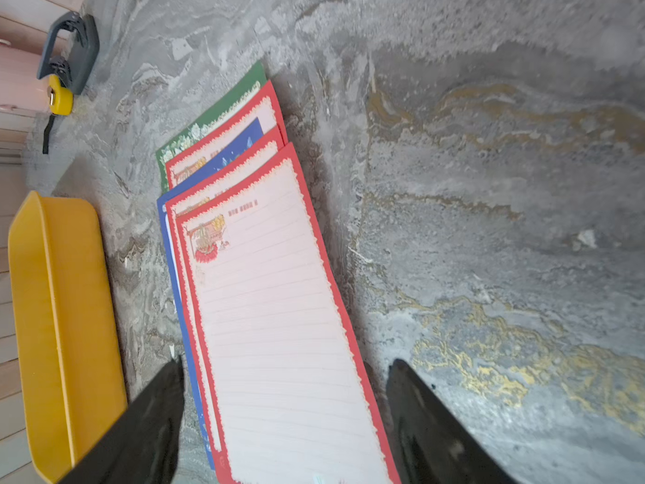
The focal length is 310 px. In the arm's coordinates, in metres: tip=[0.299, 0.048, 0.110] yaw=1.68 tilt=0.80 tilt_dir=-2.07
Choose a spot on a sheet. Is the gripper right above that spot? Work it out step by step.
Sheet: at (296, 411)
Going straight down, the gripper lands at: (407, 294)
Gap right in the image ≈ -0.077 m
Gap up in the image ≈ -0.095 m
Image right, in the arm's axes = (cos(yaw), sin(yaw)) = (cos(1.68), sin(1.68)) = (-0.109, 0.994)
Image up, in the arm's axes = (-sin(yaw), cos(yaw)) = (-0.994, -0.109)
Move = gap right × image right + gap up × image up = -0.077 × (-0.109, 0.994) + (-0.095) × (-0.994, -0.109) = (0.103, -0.066) m
New position = tip + move = (0.299, 0.048) + (0.103, -0.066) = (0.402, -0.018) m
Length of the move = √(0.103² + (-0.066)²) = 0.122 m
Lined up (within 0.02 m)? 0.122 ≥ 0.02, so no
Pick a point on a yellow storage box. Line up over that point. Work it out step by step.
Yellow storage box: at (65, 328)
Going straight down, the gripper lands at: (407, 294)
Gap right in the image ≈ -0.367 m
Gap up in the image ≈ -0.099 m
Image right, in the arm's axes = (cos(yaw), sin(yaw)) = (cos(1.68), sin(1.68)) = (-0.109, 0.994)
Image up, in the arm's axes = (-sin(yaw), cos(yaw)) = (-0.994, -0.109)
Move = gap right × image right + gap up × image up = -0.367 × (-0.109, 0.994) + (-0.099) × (-0.994, -0.109) = (0.138, -0.354) m
New position = tip + move = (0.299, 0.048) + (0.138, -0.354) = (0.437, -0.306) m
Length of the move = √(0.138² + (-0.354)²) = 0.380 m
Lined up before moving (within 0.02 m)? 0.380 ≥ 0.02, so no
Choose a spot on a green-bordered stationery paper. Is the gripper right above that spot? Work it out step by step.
Green-bordered stationery paper: at (253, 80)
Going straight down, the gripper lands at: (407, 294)
Gap right in the image ≈ -0.116 m
Gap up in the image ≈ 0.131 m
Image right, in the arm's axes = (cos(yaw), sin(yaw)) = (cos(1.68), sin(1.68)) = (-0.109, 0.994)
Image up, in the arm's axes = (-sin(yaw), cos(yaw)) = (-0.994, -0.109)
Move = gap right × image right + gap up × image up = -0.116 × (-0.109, 0.994) + 0.131 × (-0.994, -0.109) = (-0.118, -0.130) m
New position = tip + move = (0.299, 0.048) + (-0.118, -0.130) = (0.181, -0.082) m
Length of the move = √((-0.118)² + (-0.130)²) = 0.176 m
Lined up (within 0.02 m)? 0.176 ≥ 0.02, so no
